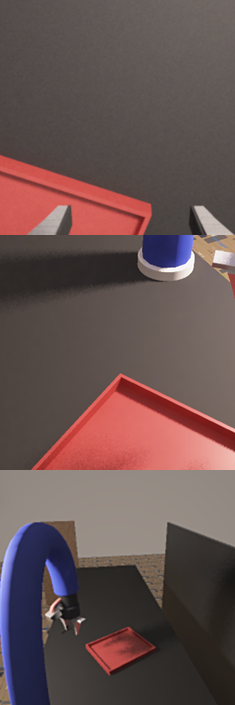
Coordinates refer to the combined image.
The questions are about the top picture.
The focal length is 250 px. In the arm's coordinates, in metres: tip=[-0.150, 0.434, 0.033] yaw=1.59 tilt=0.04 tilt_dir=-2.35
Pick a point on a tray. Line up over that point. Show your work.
Tray: pixel (27, 203)
Spot straight below the gripper: (135, 130)
Gap right in the picture ≈ -0.098 m
Gap up in the picture ≈ -0.071 m
Picture right, in the arm's axes = (cos(yaw), sin(yaw)) = (cos(1.59), sin(1.59)) = (-0.019, 1.000)
Picture up, in the arm's axes = (-sin(yaw), cos(yaw)) = (-1.000, -0.019)
Move = gap right × picture right + gap up × picture up = -0.098 × (-0.019, 1.000) + (-0.071) × (-1.000, -0.019) = (0.073, -0.097) m
Target = tip + move = (-0.150, 0.434) + (0.073, -0.097) = (-0.077, 0.337) m
Distance to move = √(0.073² + (-0.097)²) = 0.121 m
Lined up to begin with (within 0.02 m)? 0.121 ≥ 0.02, so no
